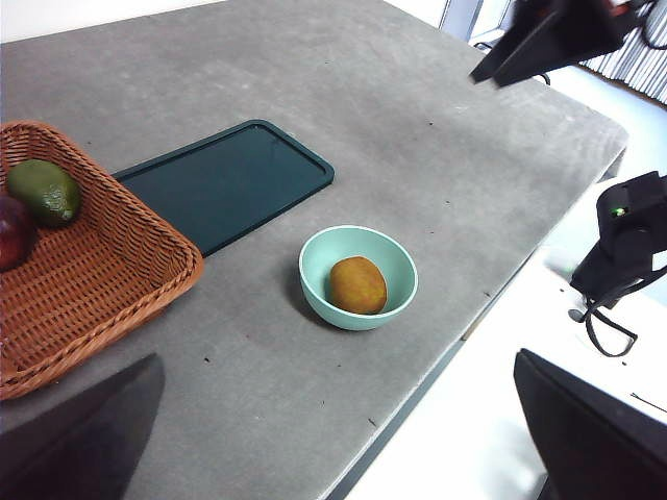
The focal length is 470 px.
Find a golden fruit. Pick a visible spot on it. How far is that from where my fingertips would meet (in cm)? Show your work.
Where the fingertips would meet: pixel (345, 364), depth ≈ 12.3 cm
Golden fruit: pixel (356, 284), depth ≈ 46.4 cm
Ahead = object depth - fingertip depth = 46.4 - 12.3 = 34.1 cm
Right of the fingertips ≈ 1.4 cm
Down from the fingertips ≈ 0.4 cm
Total distance = √(ahead² + right² + down²) = √(34.1² + 1.4² + 0.4²) = 34.1 cm
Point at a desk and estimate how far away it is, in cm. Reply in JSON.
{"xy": [417, 136], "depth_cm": 75.5}
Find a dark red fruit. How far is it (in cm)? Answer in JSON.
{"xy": [13, 232], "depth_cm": 41.7}
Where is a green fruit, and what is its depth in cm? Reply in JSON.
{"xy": [45, 192], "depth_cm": 45.0}
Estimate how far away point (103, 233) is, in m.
0.482
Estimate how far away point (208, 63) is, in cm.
79.0
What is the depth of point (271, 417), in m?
0.405
